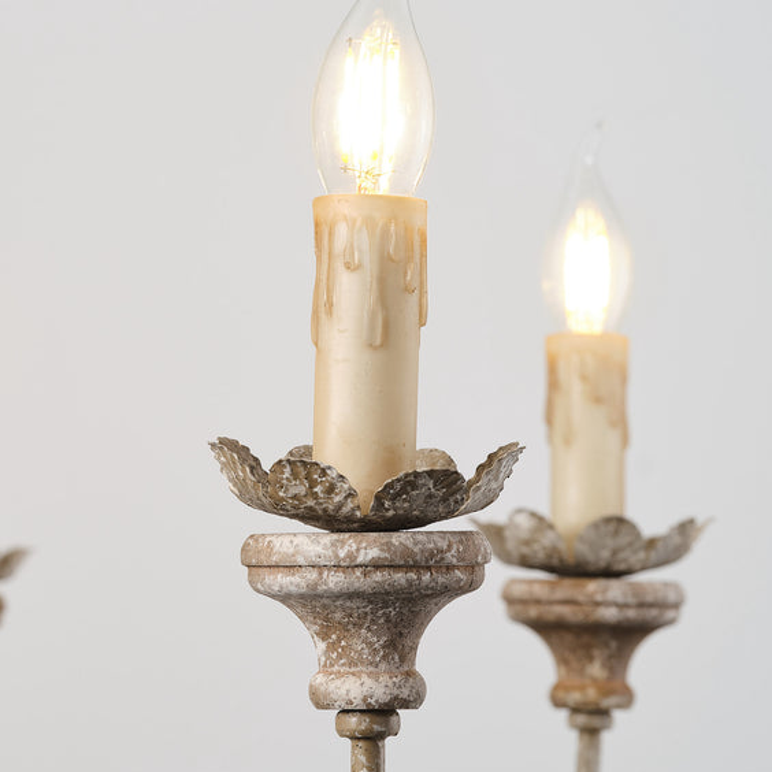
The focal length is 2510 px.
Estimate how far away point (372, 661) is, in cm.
75.9
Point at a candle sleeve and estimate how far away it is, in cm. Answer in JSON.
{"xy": [585, 429], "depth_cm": 107.8}
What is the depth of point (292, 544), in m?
0.736
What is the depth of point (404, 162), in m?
0.781
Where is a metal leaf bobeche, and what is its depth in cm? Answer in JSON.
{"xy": [341, 498], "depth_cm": 71.8}
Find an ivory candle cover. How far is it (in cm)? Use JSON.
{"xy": [367, 334], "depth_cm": 74.6}
